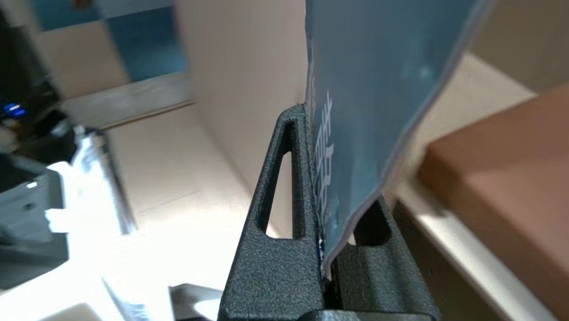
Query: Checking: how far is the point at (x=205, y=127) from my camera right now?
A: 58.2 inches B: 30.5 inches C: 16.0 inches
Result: A: 58.2 inches
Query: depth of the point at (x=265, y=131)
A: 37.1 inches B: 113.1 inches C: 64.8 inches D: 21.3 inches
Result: A: 37.1 inches
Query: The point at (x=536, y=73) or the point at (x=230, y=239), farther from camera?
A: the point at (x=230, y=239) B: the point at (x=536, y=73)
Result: A: the point at (x=230, y=239)
